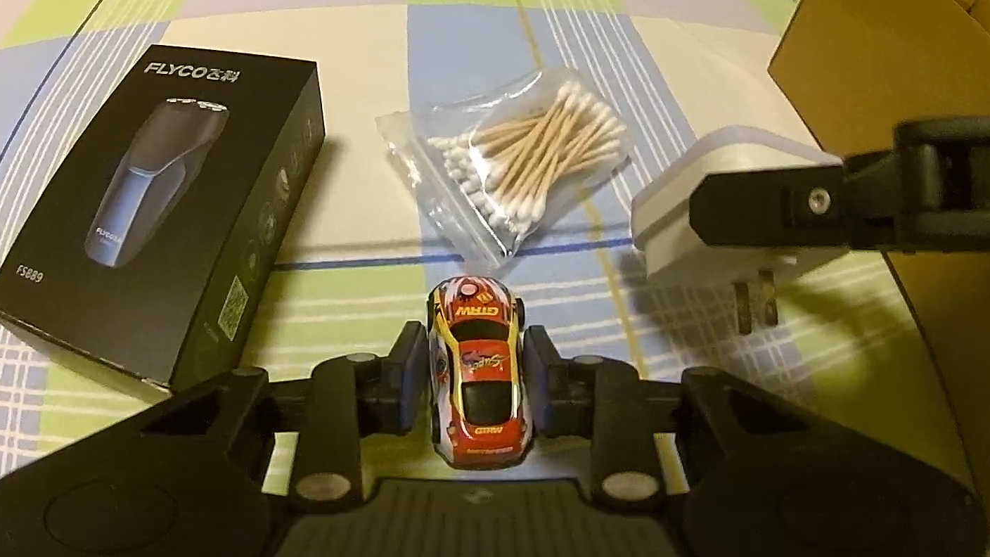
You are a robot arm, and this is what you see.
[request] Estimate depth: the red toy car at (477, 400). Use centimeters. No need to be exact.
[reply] 12cm.
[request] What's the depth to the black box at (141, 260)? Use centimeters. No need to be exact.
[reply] 12cm.
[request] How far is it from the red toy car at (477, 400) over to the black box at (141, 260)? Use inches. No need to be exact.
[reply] 4in.
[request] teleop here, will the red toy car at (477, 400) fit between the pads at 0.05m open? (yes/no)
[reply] Yes.
